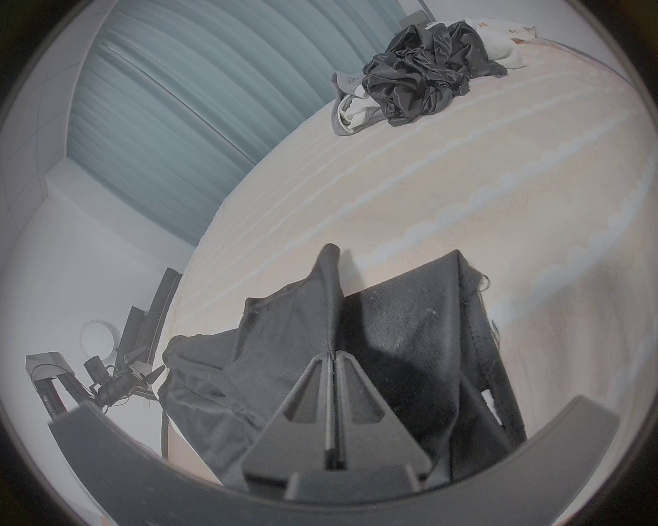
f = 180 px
real distance the spot at x=189, y=216 to the spot at x=287, y=364 ... 234.3 cm
camera depth of the spot at x=246, y=153 ... 129.9 cm
measured depth of the spot at x=221, y=236 ... 59.1 cm
shallower of the spot at x=483, y=238 and the spot at x=178, y=199 ... The spot at x=483, y=238
spatial distance the spot at x=221, y=236 to the spot at x=178, y=199 ... 165.9 cm
the spot at x=329, y=267-to-spot at x=189, y=216 depth gap ... 157.3 cm
the spot at x=287, y=364 z-depth ... 13.5 cm
